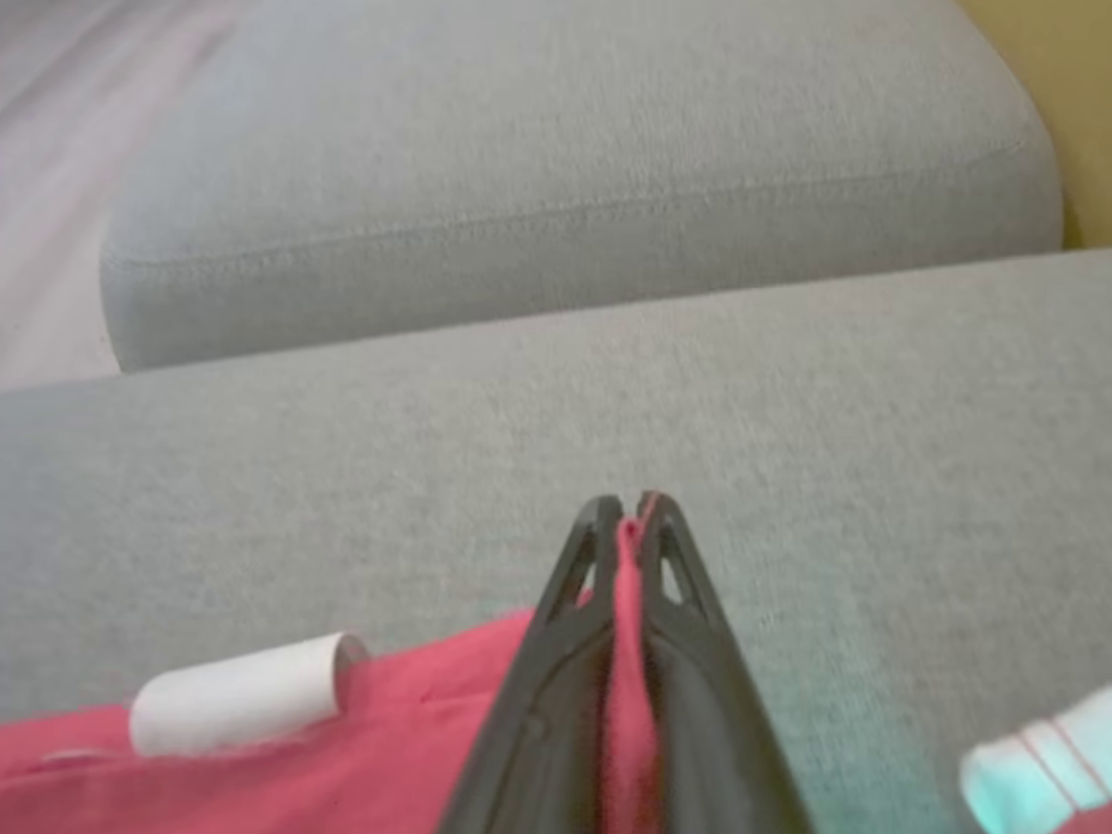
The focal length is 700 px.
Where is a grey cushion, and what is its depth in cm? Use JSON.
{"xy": [559, 103], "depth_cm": 36.6}
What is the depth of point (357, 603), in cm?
16.2
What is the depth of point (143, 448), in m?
0.22
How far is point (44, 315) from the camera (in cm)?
92.9
